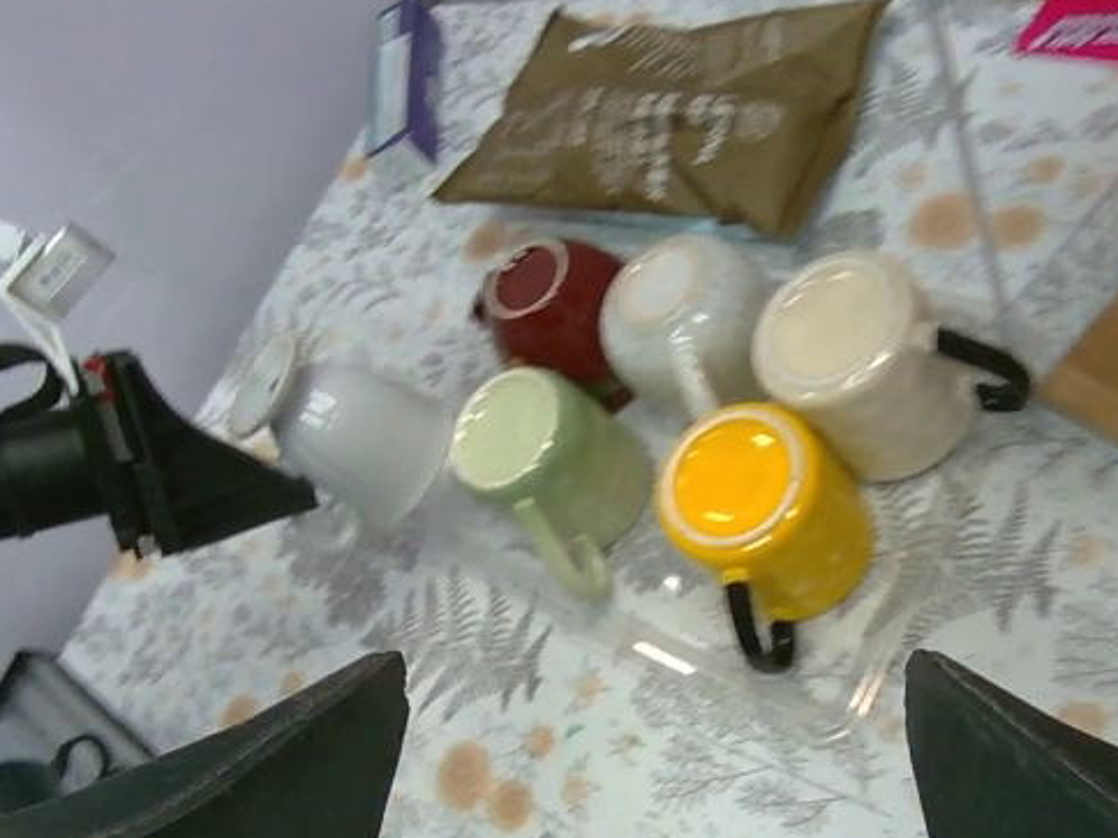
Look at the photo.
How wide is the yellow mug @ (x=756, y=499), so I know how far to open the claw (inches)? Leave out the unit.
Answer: 3.2
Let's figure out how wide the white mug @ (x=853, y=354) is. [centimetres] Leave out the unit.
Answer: 6.9
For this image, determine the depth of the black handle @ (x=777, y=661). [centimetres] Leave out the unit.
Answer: 44.5
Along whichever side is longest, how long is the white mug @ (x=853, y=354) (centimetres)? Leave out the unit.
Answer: 11.5
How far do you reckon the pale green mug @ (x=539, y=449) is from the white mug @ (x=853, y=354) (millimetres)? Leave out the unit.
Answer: 169
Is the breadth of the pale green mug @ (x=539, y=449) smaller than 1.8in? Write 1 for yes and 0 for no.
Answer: 0
